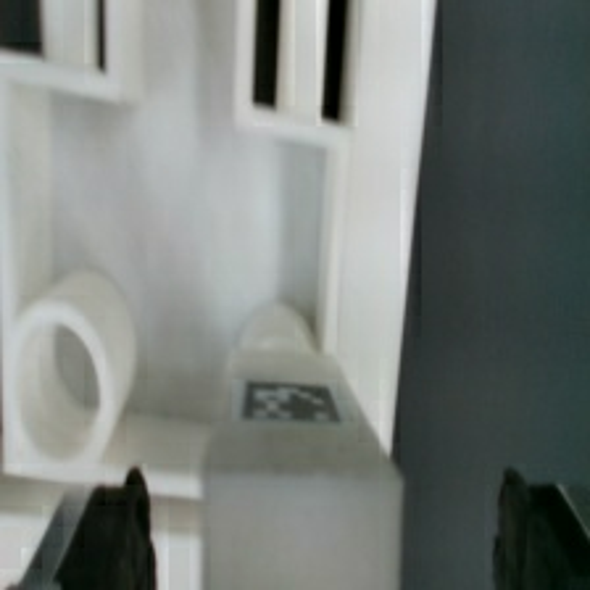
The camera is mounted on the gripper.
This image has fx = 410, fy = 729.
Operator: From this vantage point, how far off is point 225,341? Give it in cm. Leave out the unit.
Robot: 15.8
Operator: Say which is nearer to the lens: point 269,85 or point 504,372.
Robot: point 269,85
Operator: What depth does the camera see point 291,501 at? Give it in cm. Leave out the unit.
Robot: 6.9
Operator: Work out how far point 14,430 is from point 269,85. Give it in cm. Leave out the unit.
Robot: 10.2
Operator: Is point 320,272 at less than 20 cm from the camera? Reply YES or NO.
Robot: YES
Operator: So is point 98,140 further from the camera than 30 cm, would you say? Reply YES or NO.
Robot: NO
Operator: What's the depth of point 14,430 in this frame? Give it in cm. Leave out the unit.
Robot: 13.1
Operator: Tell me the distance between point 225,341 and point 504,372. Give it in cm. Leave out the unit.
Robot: 11.3
